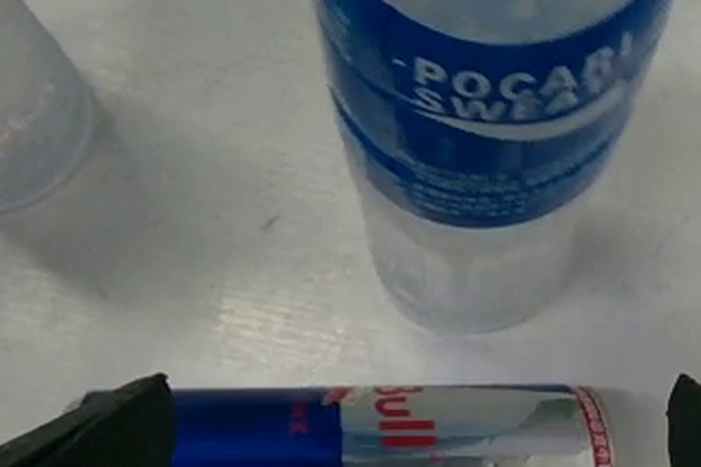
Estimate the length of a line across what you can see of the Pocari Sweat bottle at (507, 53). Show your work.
True size ≈ 5.5 cm
Endpoints: (327, 53), (651, 53)
Size in the image = 651 - 327 = 324 px
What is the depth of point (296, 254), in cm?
28.3
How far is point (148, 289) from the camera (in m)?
0.279
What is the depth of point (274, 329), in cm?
27.6
